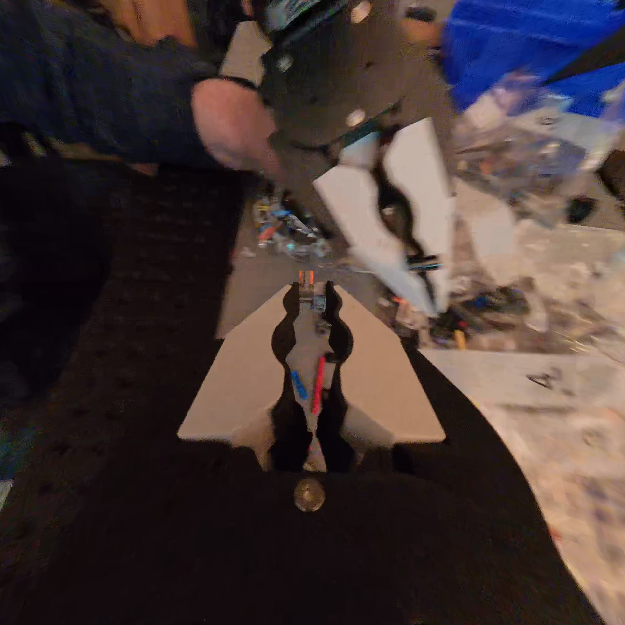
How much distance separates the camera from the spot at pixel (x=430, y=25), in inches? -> About 19.8 inches
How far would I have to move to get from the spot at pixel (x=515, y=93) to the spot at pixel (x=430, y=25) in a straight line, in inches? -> About 10.9 inches
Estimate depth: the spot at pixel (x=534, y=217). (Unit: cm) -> About 32.8 centimeters
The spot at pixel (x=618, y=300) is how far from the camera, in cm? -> About 26.3 centimeters
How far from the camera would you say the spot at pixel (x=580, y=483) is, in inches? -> About 7.3 inches
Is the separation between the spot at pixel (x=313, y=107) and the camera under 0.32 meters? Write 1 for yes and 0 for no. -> 1
